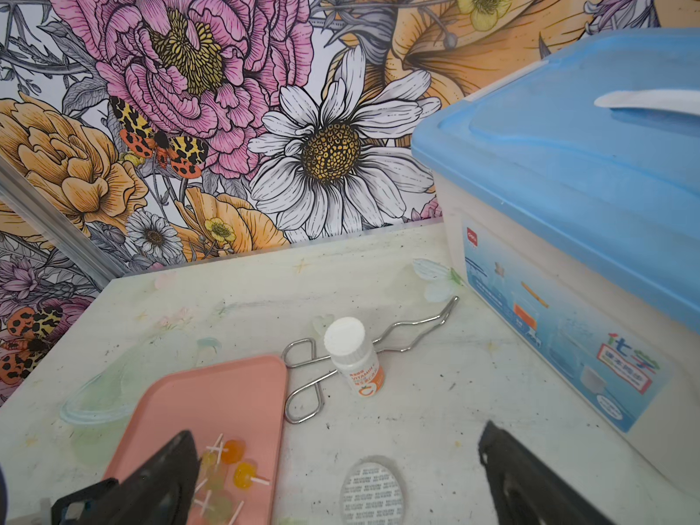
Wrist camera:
(1) With the camera turned upside down around its lens axis, which side of the white vitamin bottle near (351,351) would the lid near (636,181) be on, right or left?
Solution: left
(2) Suppose a sound pulse were emitted from the camera. Which would it hit sooner, the white vitamin bottle near (351,351) or the lid?
Solution: the lid
(3) Switching sharp focus from the lid to the white vitamin bottle near (351,351), should the focus distance move nearer or farther?
Solution: farther
(4) Does the white vitamin bottle near (351,351) sit sideways between the lid and the image's right edge?
Solution: no
(5) Once the picture is rotated 180 degrees, which would have the smaller top-origin y pixel value, the white vitamin bottle near (351,351) or the lid?
Solution: the white vitamin bottle
